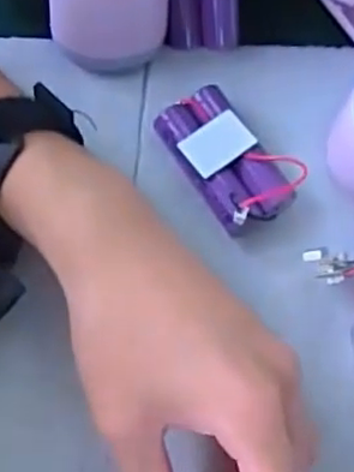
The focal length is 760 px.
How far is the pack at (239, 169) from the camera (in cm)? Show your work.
Edge pixels: (185, 98), (275, 217)
Physical span ≈ 6.8 cm
Apparent span = √((275 − 185)² + (217 − 98)²) = 149 px
Distance from the camera = focal length × physical span / apparent span = 760 × 6.8 / 149 = 34.7 cm
